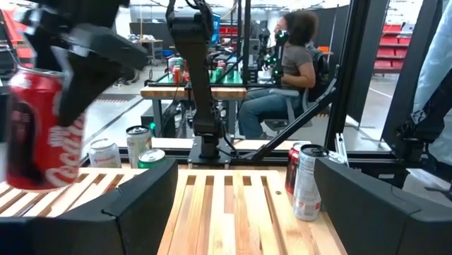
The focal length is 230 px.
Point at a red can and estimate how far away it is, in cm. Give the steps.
Location: (44, 144)
Endpoints: (42, 191), (48, 71)
Apparent size = √((48 − 42)² + (191 − 71)²) = 120 px
Physical size ≈ 11.8 cm
Distance = focal length × physical size / apparent size = 230 × 11.8 / 120 = 22.6 cm
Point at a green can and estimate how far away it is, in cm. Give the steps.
Location: (151, 158)
Endpoints: (138, 158), (164, 158)
Apparent size = 164 − 138 = 26 px
Physical size ≈ 5.5 cm
Distance = focal length × physical size / apparent size = 230 × 5.5 / 26 = 48.7 cm
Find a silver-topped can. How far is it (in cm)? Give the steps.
Location: (138, 132)
Endpoints: (128, 147), (151, 145)
Apparent size = √((151 − 128)² + (147 − 145)²) = 23 px
Physical size ≈ 5.2 cm
Distance = focal length × physical size / apparent size = 230 × 5.2 / 23 = 52.0 cm
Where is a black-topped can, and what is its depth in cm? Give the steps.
Location: (313, 151)
Endpoints: (303, 219), (315, 144)
Apparent size = √((315 − 303)² + (219 − 144)²) = 76 px
Physical size ≈ 16.2 cm
Distance = focal length × physical size / apparent size = 230 × 16.2 / 76 = 49.0 cm
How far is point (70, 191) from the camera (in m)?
0.309
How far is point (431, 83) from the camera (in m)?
1.919
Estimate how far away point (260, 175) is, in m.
0.358
